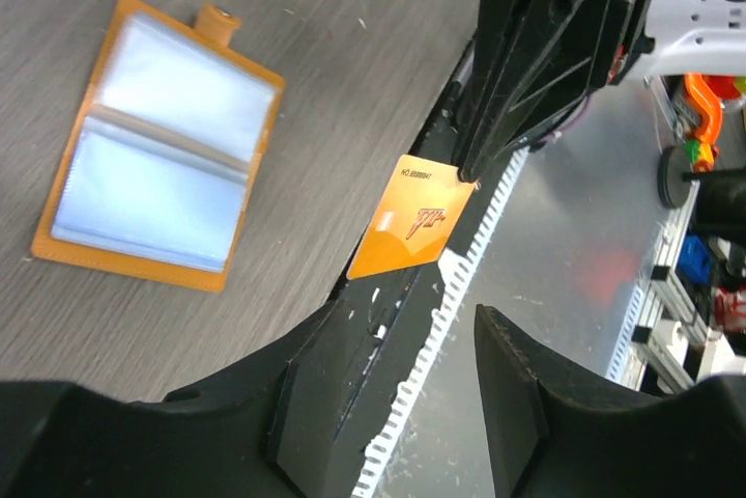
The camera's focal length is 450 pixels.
(1) Quick one: lateral offset from the jaws to the light card holder at pixel (160, 156)?
Solution: left 15.3 cm
(2) Still short of the light card holder at pixel (160, 156) after the jaws advance 20 cm straight ahead? (Y/N)
Solution: N
